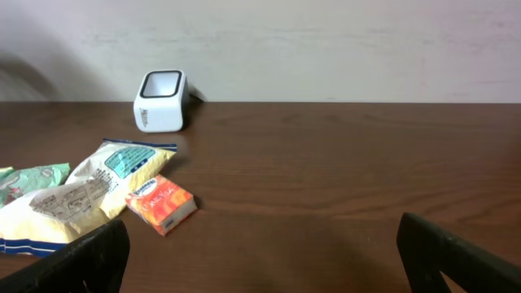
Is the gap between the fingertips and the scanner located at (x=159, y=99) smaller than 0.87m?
Yes
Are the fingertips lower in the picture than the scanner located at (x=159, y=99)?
Yes
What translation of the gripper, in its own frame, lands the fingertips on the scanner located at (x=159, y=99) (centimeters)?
18.3 left, 5.3 down, 40.3 forward
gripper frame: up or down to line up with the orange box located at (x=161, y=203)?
down
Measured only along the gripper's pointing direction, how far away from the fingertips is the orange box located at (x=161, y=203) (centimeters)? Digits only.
17.5
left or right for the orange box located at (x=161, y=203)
left
